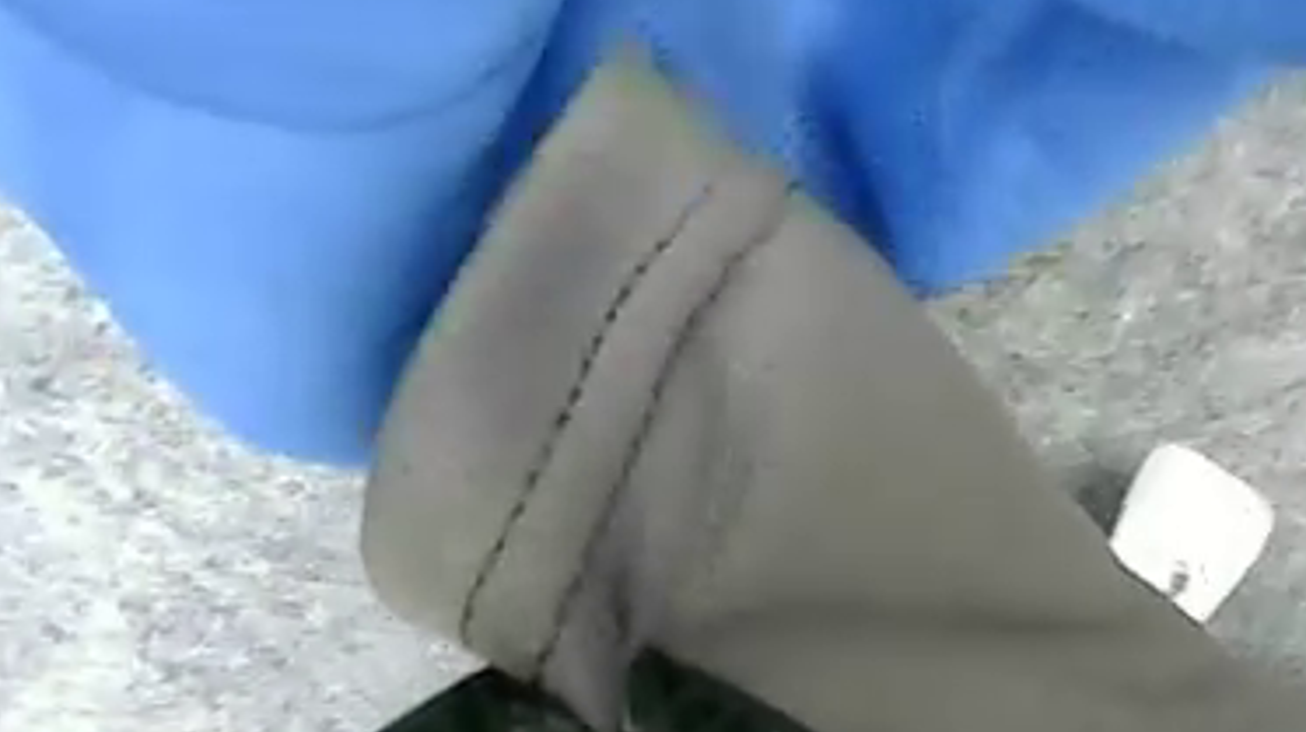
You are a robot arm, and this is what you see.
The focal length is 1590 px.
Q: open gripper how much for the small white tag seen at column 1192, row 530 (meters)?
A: 0.016 meters
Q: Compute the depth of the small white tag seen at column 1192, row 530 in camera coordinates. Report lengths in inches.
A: 6.7 inches
